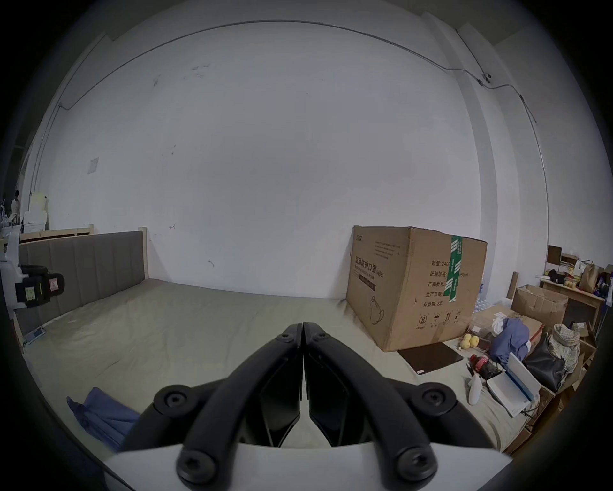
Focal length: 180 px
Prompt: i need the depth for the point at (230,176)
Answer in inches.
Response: Depth: 41.2in.

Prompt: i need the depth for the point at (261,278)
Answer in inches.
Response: Depth: 44.6in.

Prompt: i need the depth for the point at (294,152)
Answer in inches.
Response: Depth: 42.0in.

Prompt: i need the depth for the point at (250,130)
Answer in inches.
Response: Depth: 40.2in.

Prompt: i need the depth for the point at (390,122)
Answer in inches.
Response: Depth: 42.8in.

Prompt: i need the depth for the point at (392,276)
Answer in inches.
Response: Depth: 25.3in.

